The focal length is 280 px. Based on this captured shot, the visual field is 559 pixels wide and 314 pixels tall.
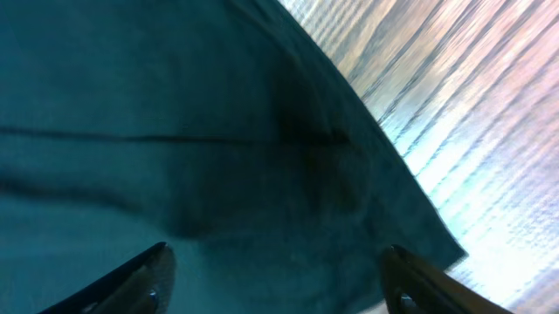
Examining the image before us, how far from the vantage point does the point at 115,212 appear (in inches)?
5.55

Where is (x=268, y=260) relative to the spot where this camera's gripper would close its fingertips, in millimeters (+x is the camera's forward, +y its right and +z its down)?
(54, -4, 20)

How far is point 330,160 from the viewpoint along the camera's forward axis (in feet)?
0.434

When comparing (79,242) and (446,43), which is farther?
(79,242)

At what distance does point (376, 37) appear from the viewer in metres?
0.117

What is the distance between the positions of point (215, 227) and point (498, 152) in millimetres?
140

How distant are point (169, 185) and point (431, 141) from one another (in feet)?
0.409

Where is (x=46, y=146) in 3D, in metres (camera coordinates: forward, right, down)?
(0.131, -0.108, -0.005)

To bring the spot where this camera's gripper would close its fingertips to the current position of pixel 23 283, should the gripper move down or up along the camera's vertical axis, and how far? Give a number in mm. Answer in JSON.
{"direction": "down", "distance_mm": 36}

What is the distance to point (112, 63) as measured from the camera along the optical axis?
120 mm

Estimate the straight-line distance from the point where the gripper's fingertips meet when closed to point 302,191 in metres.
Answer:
0.047

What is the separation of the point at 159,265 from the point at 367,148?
0.097 meters

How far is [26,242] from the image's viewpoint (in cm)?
14.7

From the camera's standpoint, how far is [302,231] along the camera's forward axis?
5.64 inches

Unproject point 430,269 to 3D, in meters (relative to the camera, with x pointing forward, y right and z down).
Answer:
(0.072, 0.039, 0.029)

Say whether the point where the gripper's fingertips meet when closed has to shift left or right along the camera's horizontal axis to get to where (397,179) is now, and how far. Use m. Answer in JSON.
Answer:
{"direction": "right", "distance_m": 0.058}

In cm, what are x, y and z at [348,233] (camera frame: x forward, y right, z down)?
(14.3, 3.7, 3.9)

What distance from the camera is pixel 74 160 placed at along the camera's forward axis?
0.437 feet

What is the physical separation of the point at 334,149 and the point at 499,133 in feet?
0.247

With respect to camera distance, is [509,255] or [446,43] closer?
[446,43]

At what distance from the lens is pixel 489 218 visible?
0.140 metres

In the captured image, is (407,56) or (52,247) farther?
(52,247)

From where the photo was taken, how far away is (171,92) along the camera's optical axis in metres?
0.124

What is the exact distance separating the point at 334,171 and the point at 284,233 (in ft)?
0.134

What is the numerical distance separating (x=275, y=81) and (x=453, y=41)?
7.6 centimetres
